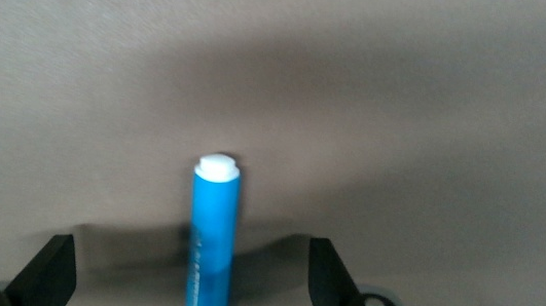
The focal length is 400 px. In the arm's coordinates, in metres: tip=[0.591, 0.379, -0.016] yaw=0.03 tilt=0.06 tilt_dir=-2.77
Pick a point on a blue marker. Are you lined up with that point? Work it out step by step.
Blue marker: at (216, 182)
Spot straight below the gripper: (196, 246)
Gap right in the picture ≈ 0.010 m
Gap up in the picture ≈ 0.034 m
Picture right, in the arm's axes = (cos(yaw), sin(yaw)) = (cos(0.03), sin(0.03)) = (1.000, 0.030)
Picture up, in the arm's axes = (-sin(yaw), cos(yaw)) = (-0.030, 1.000)
Move = gap right × picture right + gap up × picture up = 0.010 × (1.000, 0.030) + 0.034 × (-0.030, 1.000) = (0.009, 0.034) m
Target = tip + move = (0.591, 0.379) + (0.009, 0.034) = (0.600, 0.413) m
Distance to move = √(0.009² + 0.034²) = 0.035 m
Lined up (within 0.02 m)? 0.035 ≥ 0.02, so no
